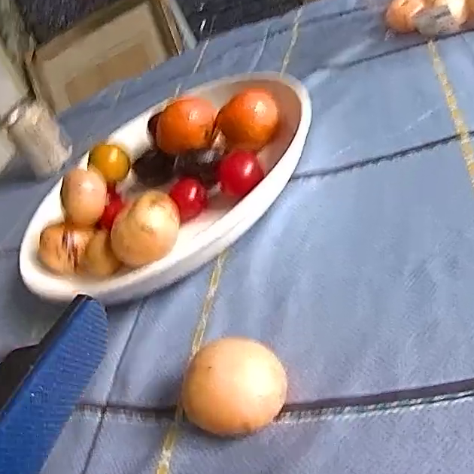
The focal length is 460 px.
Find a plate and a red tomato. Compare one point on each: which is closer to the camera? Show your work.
Plate: pixel (219, 227), depth ≈ 24.1 cm
Red tomato: pixel (240, 169), depth ≈ 29.2 cm
Compare the depths: 24.1 < 29.2
Closer to the camera: plate
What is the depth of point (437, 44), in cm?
39.9
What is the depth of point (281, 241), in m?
0.27
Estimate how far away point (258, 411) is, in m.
0.17
